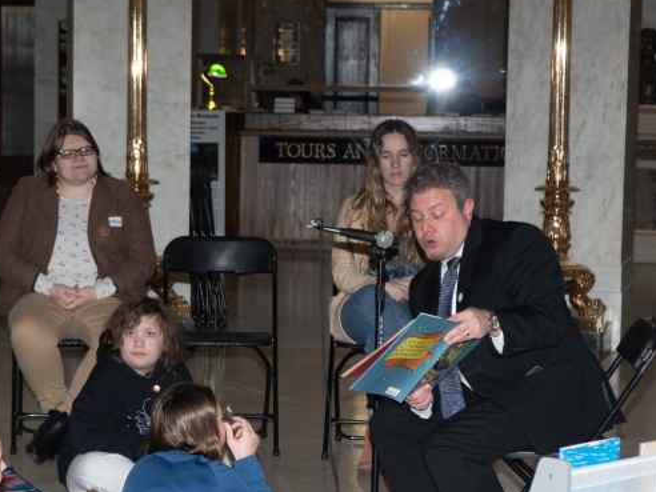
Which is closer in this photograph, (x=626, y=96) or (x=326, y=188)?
(x=626, y=96)

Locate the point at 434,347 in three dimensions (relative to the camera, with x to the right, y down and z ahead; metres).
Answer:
(0.29, 0.28, 5.00)

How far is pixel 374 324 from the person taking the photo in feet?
21.8

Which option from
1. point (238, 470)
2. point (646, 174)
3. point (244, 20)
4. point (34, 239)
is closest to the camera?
point (238, 470)

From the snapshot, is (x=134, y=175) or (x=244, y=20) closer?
(x=134, y=175)

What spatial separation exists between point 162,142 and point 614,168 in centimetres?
255

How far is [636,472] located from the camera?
14.1 ft

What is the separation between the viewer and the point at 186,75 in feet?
34.7

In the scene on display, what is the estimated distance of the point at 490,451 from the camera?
5092 mm

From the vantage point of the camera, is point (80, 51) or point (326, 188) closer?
point (80, 51)

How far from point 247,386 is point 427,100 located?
13.2m

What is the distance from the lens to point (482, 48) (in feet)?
73.5

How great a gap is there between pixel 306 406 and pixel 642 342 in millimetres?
3111

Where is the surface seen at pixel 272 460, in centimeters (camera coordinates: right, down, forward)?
(-21, 81, 683)

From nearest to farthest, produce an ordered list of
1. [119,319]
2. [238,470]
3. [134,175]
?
[238,470] < [119,319] < [134,175]

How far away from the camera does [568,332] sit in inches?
208

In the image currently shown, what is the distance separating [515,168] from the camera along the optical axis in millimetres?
10139

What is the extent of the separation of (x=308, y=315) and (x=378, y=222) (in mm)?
4133

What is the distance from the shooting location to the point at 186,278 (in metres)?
10.7

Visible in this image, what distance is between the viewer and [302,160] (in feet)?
47.9

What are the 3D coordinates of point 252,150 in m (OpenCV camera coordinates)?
(-0.60, -0.77, 14.59)

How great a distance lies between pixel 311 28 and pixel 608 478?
18.3m

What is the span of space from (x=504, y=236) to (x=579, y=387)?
49 cm
